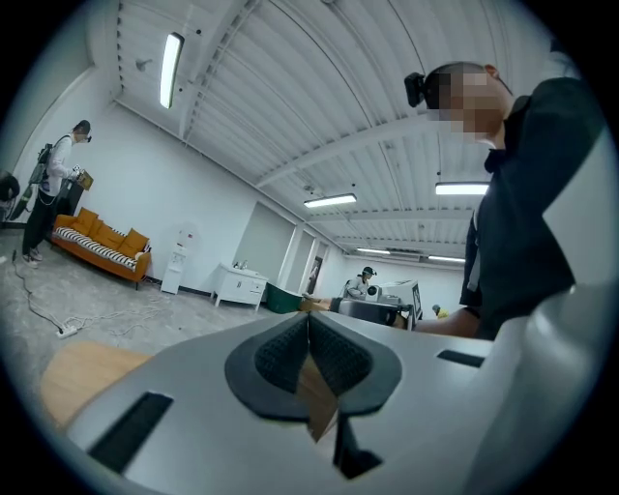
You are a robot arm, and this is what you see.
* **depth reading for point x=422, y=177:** 5.9 ft
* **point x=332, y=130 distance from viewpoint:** 5.3 ft
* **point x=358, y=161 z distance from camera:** 6.7 ft
